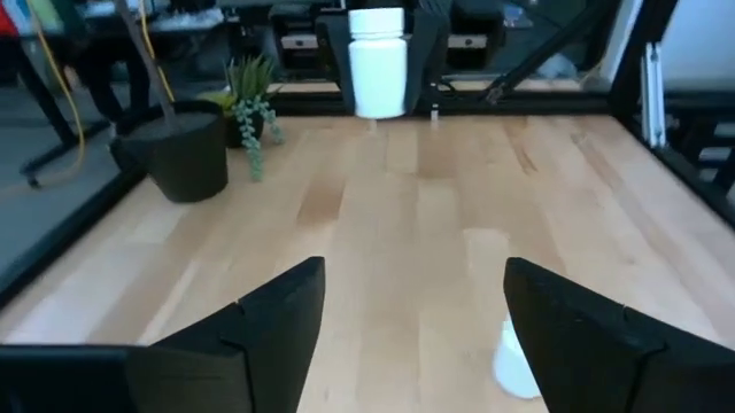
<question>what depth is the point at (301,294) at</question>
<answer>8.4 centimetres</answer>
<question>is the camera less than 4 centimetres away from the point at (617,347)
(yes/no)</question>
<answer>no</answer>
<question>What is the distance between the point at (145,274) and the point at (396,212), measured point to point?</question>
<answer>26.8 centimetres</answer>
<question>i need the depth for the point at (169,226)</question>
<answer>42.4 centimetres</answer>
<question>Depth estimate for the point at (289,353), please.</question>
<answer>7.9 centimetres</answer>
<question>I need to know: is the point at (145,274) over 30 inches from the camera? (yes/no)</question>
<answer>no</answer>
